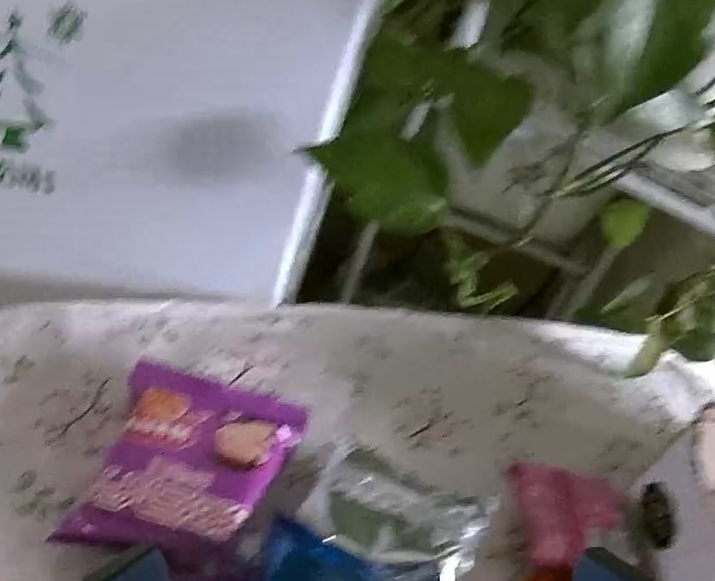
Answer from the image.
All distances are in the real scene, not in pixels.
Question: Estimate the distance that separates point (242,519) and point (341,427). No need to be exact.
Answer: It comes to 4 in.

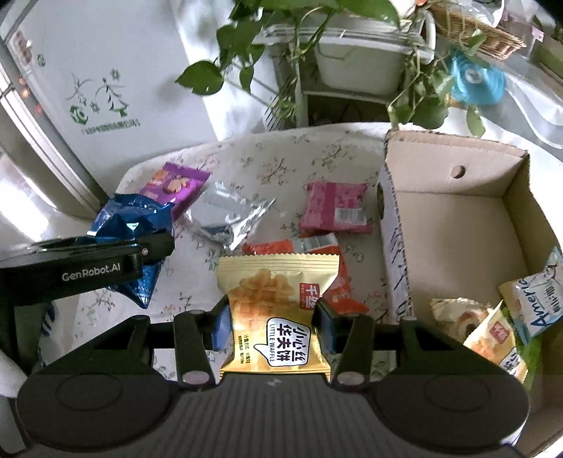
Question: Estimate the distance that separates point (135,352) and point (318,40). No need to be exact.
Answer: It comes to 12 in.

